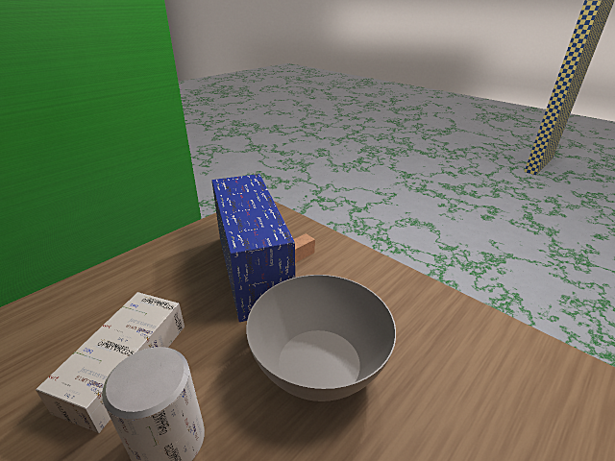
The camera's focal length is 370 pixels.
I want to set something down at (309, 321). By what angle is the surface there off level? Approx. 55°.
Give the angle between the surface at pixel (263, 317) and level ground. Approx. 69°.
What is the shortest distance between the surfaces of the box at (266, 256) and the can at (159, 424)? Approx. 5.4 in.
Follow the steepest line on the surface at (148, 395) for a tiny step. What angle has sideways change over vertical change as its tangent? Approx. 90°.
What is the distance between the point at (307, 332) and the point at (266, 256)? Approx. 4.9 in.
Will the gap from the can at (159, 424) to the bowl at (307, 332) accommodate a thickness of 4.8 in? No.
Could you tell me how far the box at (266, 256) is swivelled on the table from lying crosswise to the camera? Approx. 72°.
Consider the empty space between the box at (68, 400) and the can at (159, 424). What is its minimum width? Approx. 1.5 in.
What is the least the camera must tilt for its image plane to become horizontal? Approx. 57°.
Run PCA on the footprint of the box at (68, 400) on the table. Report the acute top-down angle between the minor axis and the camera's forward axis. Approx. 72°.
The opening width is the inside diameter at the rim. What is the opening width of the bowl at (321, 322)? Approx. 6.7 in.
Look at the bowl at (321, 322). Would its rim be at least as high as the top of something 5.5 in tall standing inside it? No.
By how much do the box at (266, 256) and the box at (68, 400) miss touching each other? Approx. 2.9 in.
